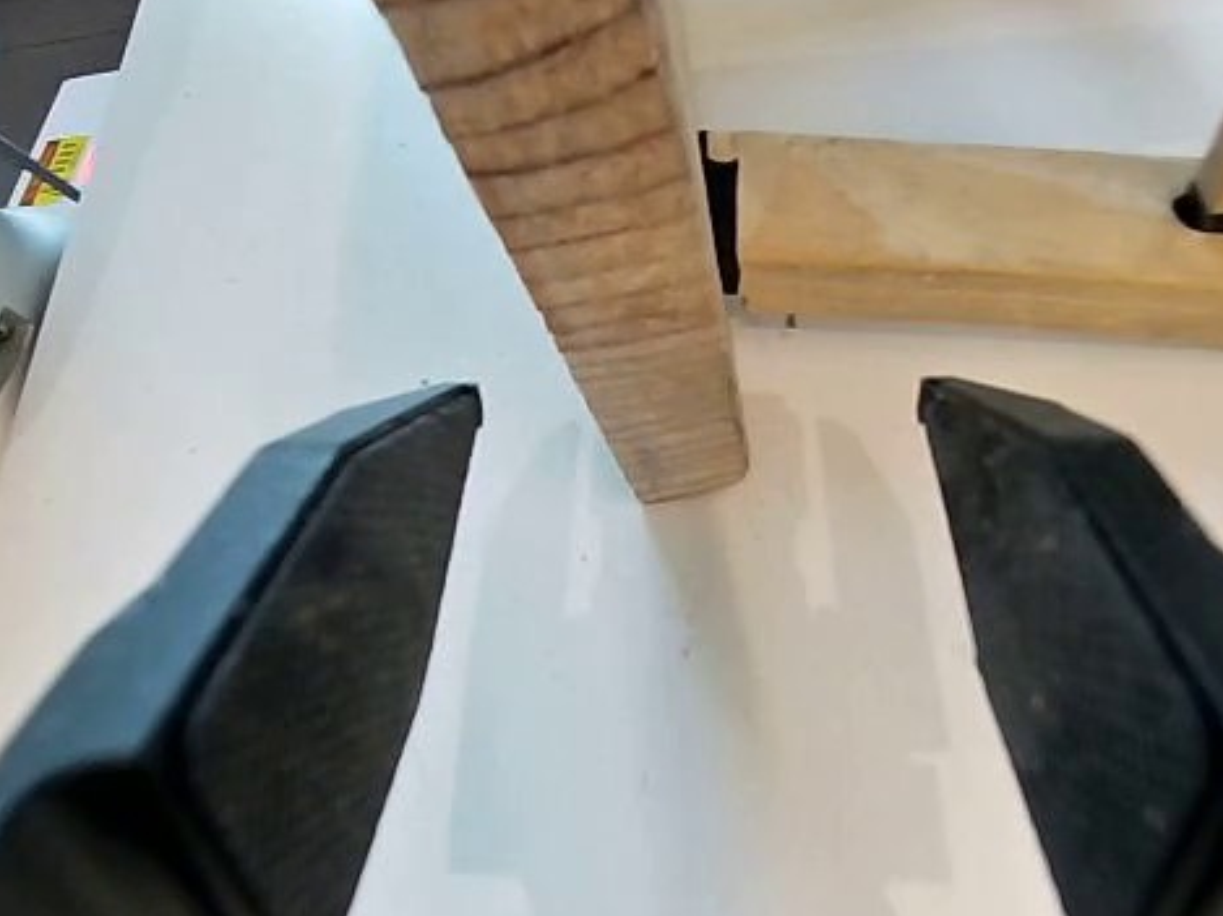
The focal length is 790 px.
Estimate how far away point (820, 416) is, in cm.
15.4
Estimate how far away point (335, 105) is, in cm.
22.3
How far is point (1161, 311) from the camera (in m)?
0.145
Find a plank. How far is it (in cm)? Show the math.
Pixel: (856, 230)
Opposite edges: (1147, 338), (1160, 159)
Span in the image = √((1160 - 1147)² + (338 - 159)²) = 179 px
True span ≈ 3.5 cm
Distance = focal length · true span / span in the image = 790 · 3.5 / 179 = 15.4 cm
